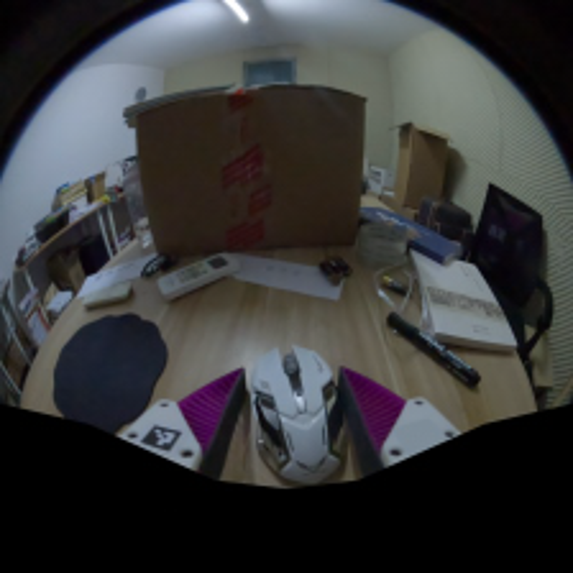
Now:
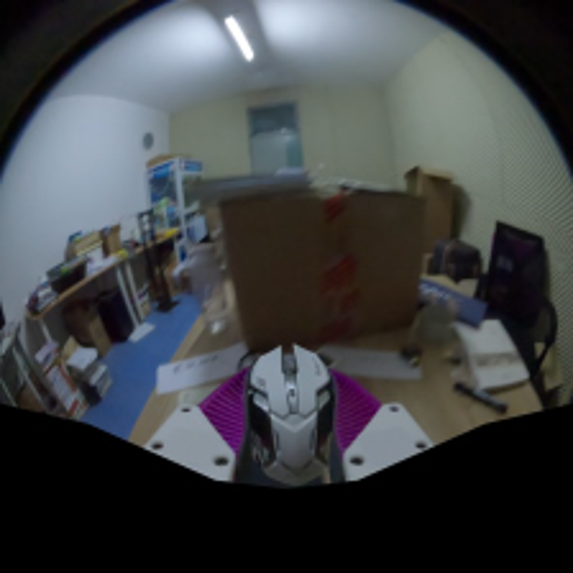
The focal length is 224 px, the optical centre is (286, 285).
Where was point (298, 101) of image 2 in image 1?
[296, 58]
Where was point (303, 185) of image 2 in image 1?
[218, 91]
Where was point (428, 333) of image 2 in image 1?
[366, 253]
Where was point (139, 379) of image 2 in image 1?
hidden
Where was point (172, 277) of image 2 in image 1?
hidden
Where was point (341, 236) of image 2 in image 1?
[246, 128]
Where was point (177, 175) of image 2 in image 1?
hidden
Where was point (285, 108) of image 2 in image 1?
[283, 63]
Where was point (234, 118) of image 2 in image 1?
[229, 71]
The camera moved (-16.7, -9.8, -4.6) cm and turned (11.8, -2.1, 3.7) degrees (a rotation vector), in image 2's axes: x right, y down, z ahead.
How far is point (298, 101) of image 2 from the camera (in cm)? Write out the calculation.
Same point in image 1: (296, 58)
Lens distortion: too large to triangulate
Estimated depth ≈ 275.3 cm
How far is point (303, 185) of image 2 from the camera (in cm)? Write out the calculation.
Same point in image 1: (218, 91)
Lens distortion: too large to triangulate
Estimated depth ≈ 39.2 cm
